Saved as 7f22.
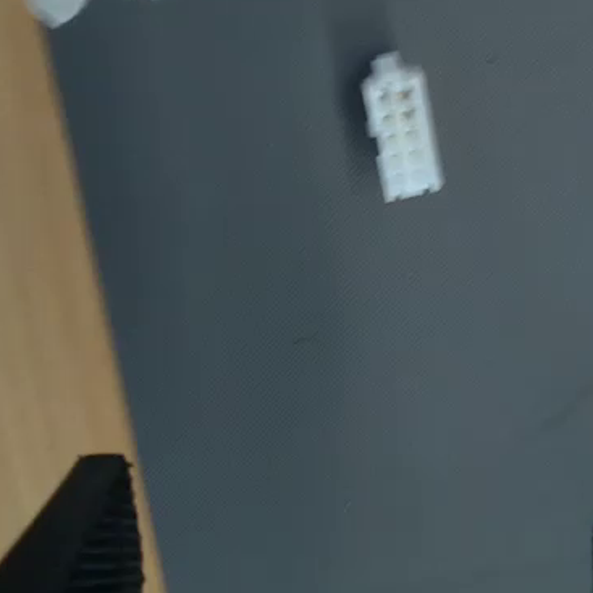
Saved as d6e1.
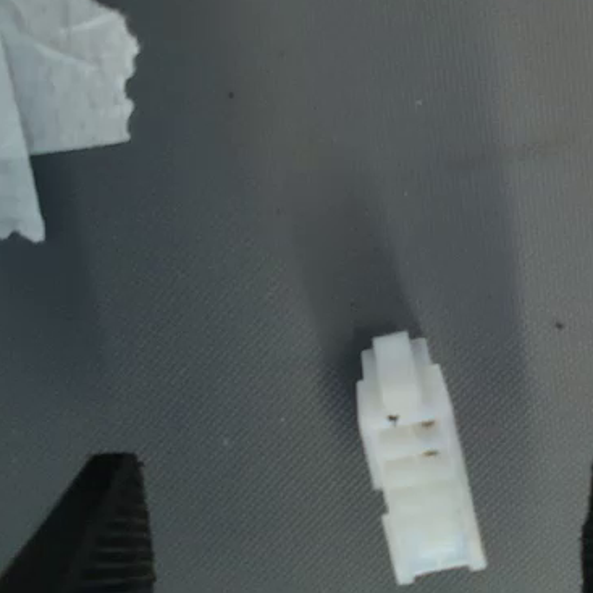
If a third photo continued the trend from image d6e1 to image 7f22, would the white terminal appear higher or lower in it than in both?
higher

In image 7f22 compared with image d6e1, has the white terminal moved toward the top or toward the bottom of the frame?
toward the top

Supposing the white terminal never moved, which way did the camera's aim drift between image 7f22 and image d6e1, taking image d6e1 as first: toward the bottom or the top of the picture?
the bottom

